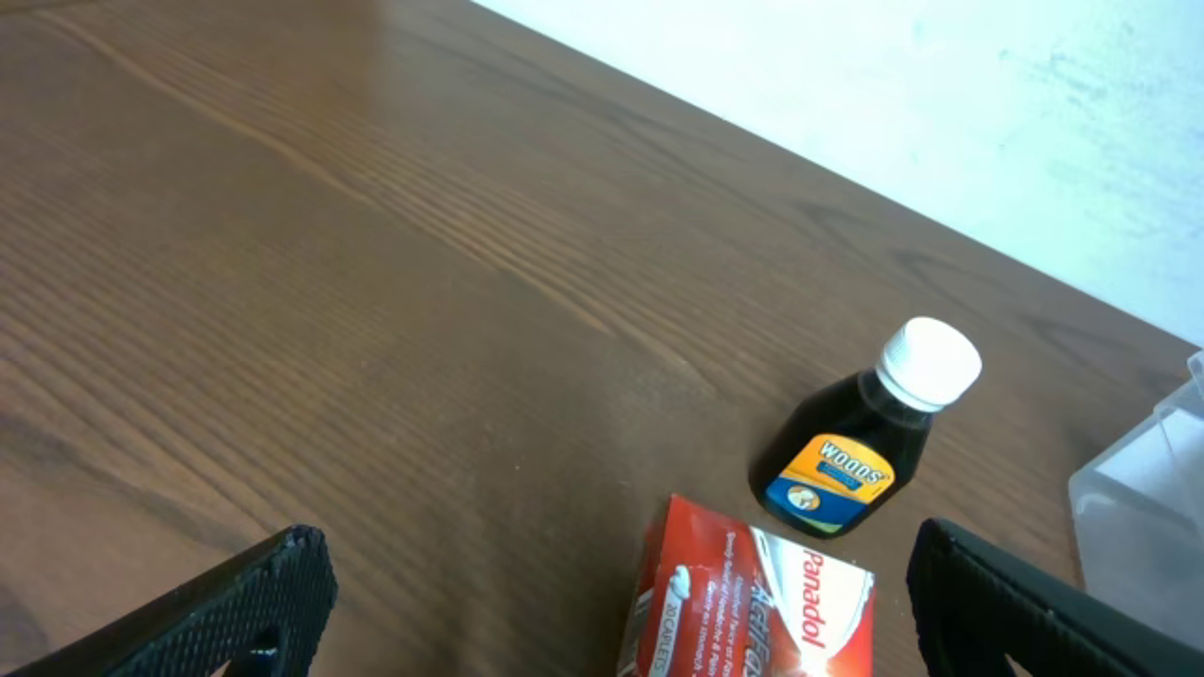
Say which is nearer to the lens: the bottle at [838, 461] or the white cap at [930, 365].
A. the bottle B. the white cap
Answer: B. the white cap
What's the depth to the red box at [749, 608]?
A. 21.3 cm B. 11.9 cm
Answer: A. 21.3 cm
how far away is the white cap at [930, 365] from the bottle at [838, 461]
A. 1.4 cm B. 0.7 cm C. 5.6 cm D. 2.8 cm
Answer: C. 5.6 cm
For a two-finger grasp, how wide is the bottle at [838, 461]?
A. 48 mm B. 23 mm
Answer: A. 48 mm
